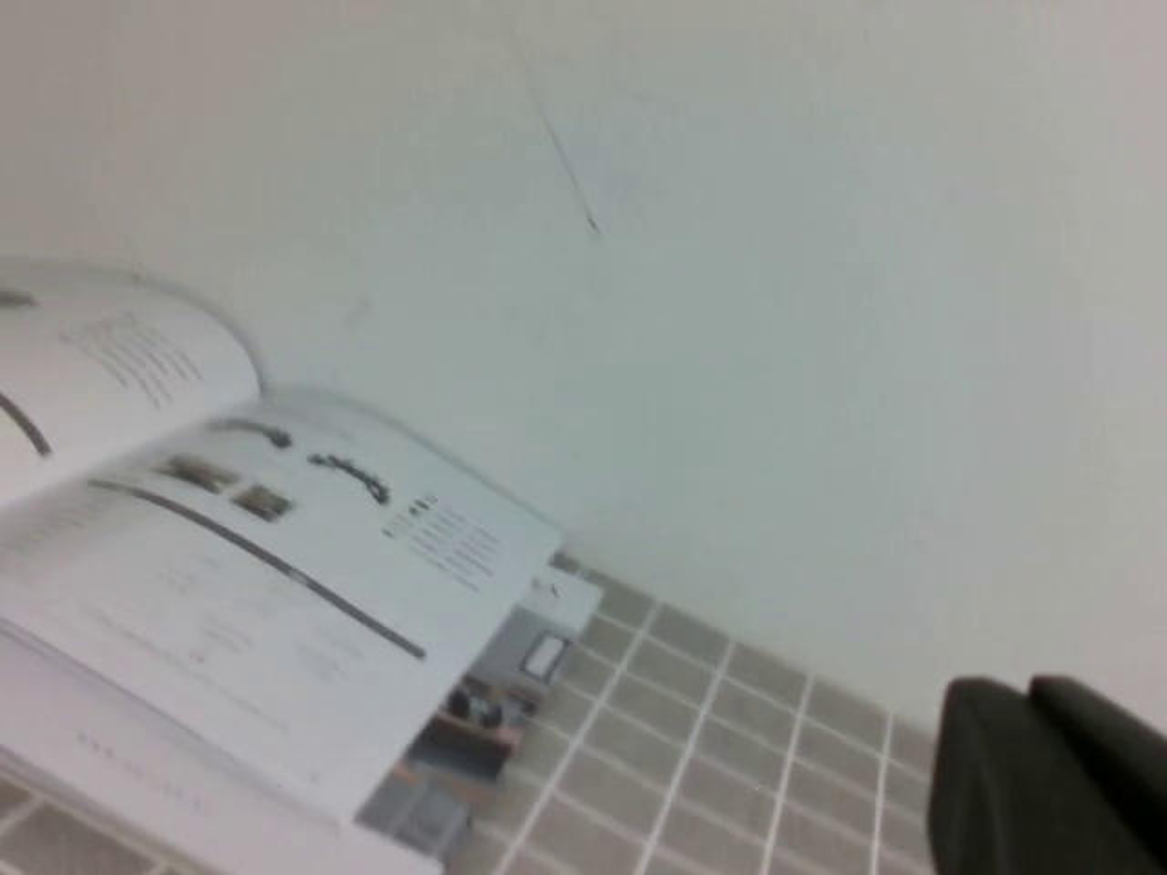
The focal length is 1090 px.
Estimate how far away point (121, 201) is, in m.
0.678
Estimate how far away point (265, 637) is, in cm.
45.1
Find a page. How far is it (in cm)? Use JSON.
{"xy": [285, 575], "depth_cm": 49.2}
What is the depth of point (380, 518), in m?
0.571
